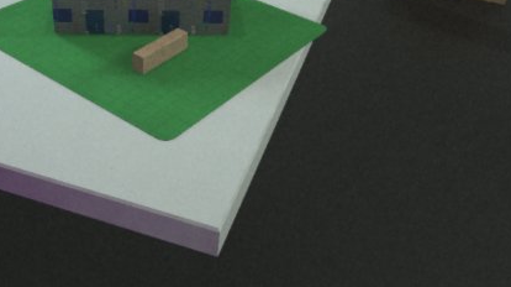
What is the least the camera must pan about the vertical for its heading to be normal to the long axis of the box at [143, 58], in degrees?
56 deg

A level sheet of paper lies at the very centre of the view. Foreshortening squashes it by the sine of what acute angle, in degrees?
39 deg

